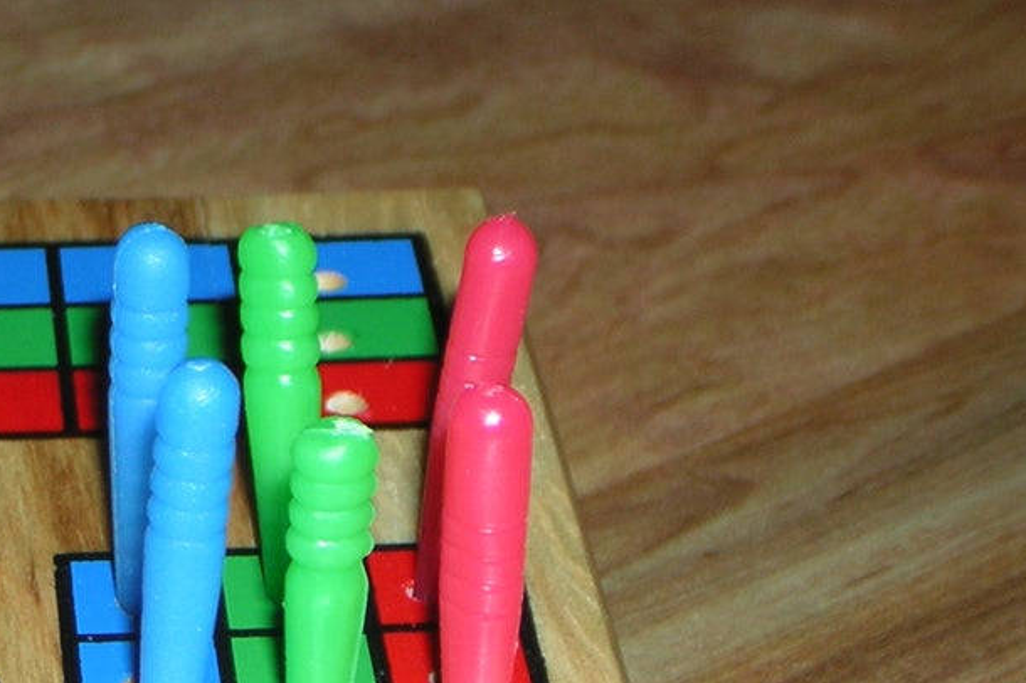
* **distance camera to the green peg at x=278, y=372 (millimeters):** 274
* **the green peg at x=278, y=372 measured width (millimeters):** 5
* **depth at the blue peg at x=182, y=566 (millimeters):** 257
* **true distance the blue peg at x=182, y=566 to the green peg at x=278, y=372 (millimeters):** 22
